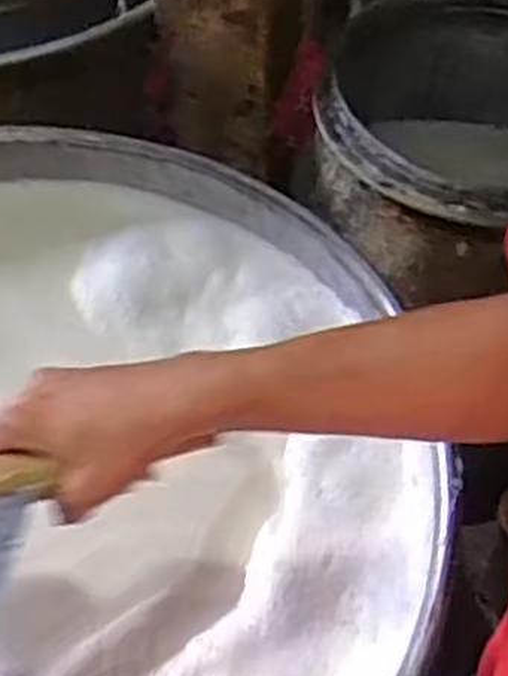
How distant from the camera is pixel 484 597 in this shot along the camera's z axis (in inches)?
58.72

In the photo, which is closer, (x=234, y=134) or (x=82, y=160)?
(x=82, y=160)

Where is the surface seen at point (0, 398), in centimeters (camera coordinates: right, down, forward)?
(-23.1, 5.5, 85.2)

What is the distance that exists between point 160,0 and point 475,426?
78.0cm

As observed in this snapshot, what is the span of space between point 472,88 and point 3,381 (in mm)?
850

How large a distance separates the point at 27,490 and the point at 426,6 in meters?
0.960

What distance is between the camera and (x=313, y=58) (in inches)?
43.74

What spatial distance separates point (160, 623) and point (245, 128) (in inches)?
26.16

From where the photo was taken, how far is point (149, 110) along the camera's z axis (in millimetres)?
1238

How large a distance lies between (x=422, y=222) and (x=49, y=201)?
411 mm

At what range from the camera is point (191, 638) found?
74.2 cm

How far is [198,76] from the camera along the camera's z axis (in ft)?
3.885

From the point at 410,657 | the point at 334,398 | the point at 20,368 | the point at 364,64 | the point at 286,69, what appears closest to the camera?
the point at 334,398

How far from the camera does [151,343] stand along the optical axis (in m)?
0.919

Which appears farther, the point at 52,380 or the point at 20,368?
the point at 20,368

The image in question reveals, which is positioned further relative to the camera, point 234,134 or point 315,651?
point 234,134

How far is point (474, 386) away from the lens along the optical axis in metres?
0.492

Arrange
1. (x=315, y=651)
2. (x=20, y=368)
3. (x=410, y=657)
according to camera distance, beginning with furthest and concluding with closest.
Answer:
(x=20, y=368)
(x=315, y=651)
(x=410, y=657)

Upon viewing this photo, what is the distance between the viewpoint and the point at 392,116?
140.6cm

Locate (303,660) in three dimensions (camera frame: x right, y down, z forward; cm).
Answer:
(3.8, 24.8, 70.6)

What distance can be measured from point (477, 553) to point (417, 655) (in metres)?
0.946

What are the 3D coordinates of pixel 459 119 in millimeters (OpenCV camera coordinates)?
(320, -340, 1415)

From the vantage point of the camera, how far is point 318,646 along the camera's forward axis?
0.709m
